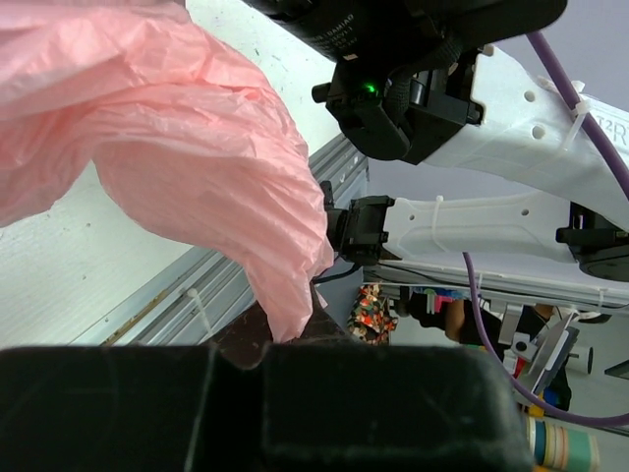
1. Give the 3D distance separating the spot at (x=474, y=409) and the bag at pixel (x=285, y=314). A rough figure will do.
0.07 m
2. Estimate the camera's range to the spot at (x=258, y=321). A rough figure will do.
0.10 m
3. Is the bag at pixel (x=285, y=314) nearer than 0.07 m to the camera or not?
nope
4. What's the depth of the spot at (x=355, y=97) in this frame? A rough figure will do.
0.21 m
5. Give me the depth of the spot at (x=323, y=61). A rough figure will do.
0.58 m
